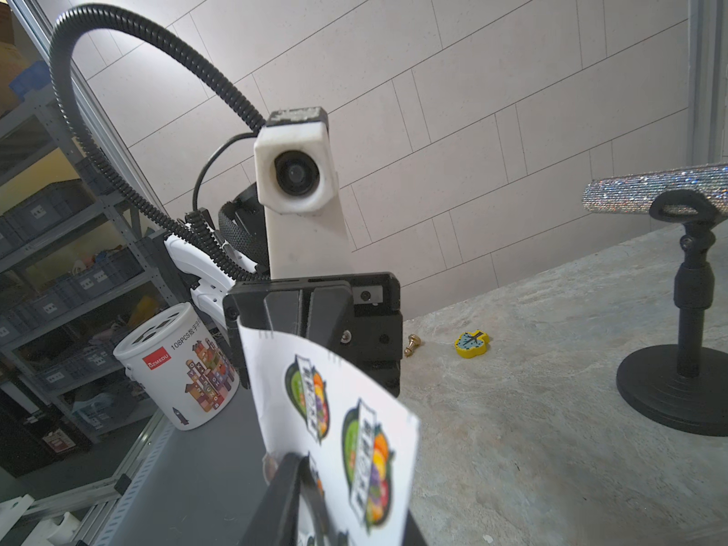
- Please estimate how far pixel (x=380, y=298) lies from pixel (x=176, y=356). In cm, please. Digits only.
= 59.3
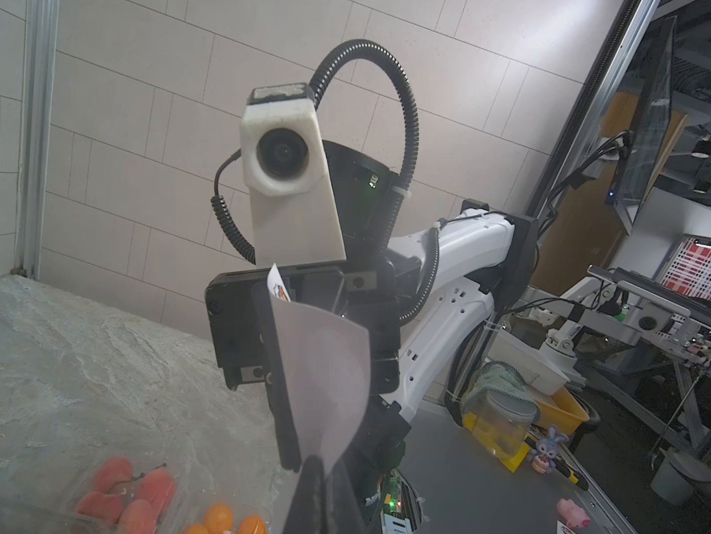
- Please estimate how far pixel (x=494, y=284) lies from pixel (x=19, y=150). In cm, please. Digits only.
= 87.5
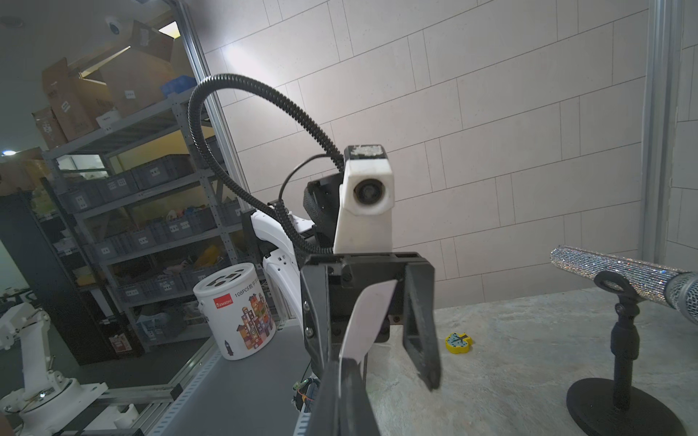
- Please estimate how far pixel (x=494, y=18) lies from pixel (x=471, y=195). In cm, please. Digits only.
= 37.6
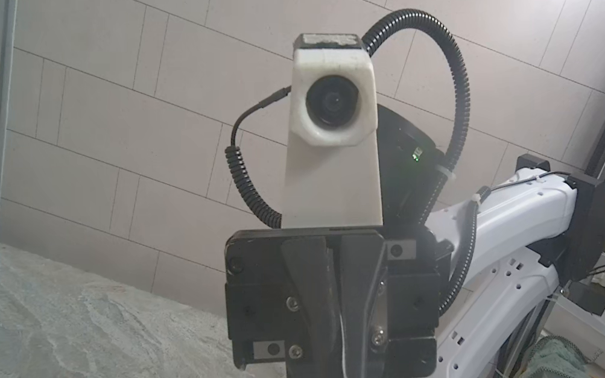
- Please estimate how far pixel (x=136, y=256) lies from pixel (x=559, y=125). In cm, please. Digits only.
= 77.7
